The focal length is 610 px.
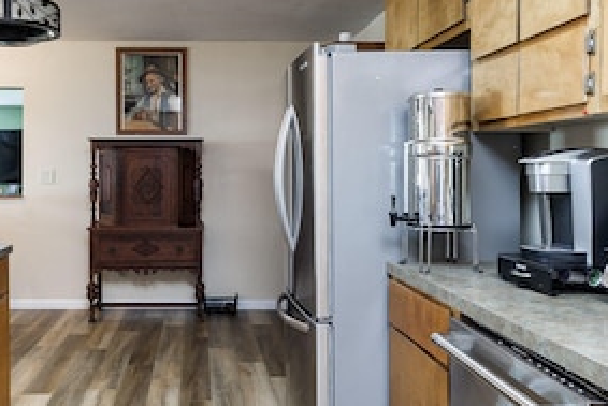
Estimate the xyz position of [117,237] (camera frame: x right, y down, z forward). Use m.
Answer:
(-1.51, 0.28, 4.68)

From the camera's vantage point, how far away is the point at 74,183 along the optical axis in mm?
5078

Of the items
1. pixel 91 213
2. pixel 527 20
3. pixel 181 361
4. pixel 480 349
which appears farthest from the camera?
pixel 91 213

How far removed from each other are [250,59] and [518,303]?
13.6ft

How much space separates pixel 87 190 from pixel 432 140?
381 centimetres

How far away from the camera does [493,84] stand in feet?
7.24

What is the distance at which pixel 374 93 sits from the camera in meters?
2.26

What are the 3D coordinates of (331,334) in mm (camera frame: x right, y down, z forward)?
(85, 476, 2256)

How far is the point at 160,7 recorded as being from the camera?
413cm

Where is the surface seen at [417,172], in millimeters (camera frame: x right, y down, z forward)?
(363, -102, 2120)

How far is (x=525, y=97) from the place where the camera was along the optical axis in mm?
2015

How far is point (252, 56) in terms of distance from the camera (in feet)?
17.5

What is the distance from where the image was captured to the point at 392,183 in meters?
2.28

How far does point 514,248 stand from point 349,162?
26.8 inches

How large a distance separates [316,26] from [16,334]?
3319 millimetres

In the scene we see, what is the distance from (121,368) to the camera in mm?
3558

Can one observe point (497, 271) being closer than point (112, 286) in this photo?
Yes

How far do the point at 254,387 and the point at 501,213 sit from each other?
67.3 inches

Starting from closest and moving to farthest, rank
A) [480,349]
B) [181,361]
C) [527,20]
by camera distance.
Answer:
1. [480,349]
2. [527,20]
3. [181,361]

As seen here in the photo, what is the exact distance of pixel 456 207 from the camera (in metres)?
2.09

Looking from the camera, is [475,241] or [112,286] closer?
[475,241]

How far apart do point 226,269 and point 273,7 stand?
2.28 meters
